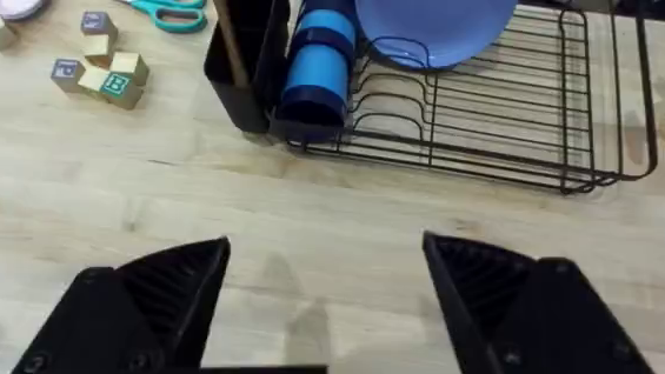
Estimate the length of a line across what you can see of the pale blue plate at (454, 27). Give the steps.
Real size ≈ 15.6 cm
Edges: (364, 34), (499, 34)
Size in the image = 499 - 364 = 135 px
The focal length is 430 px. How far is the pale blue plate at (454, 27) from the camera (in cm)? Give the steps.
Distance = focal length * real size / size in the image = 430 * 15.6 / 135 = 49.7 cm
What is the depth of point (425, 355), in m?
0.448
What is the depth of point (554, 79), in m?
0.563
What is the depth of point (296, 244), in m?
0.487
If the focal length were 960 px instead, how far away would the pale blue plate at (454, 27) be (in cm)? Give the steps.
Distance = focal length * real size / size in the image = 960 * 15.6 / 135 = 110.9 cm
